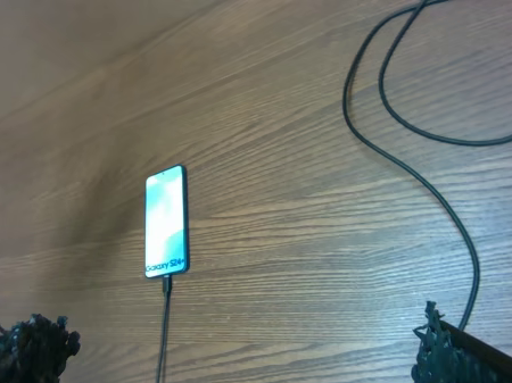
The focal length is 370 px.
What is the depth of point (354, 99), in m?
0.439
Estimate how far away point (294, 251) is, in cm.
42.5
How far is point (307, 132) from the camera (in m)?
0.460
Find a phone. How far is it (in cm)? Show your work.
Pixel: (165, 197)
Edges: (167, 169), (167, 274)
Size in pixels = 274 - 169 = 105 px
Physical size ~ 15.6 cm
Depth = focal length * physical size / size in pixels = 370 * 15.6 / 105 = 55.0 cm
